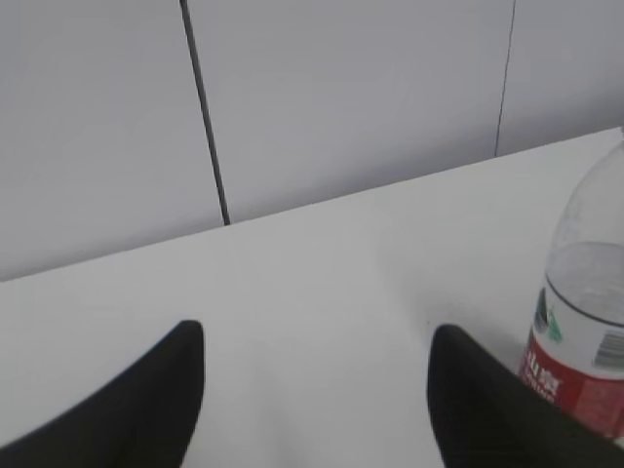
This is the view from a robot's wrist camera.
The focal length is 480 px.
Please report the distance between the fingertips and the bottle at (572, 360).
The gap from the gripper tips to the bottle at (572, 360) is around 17.7 centimeters.

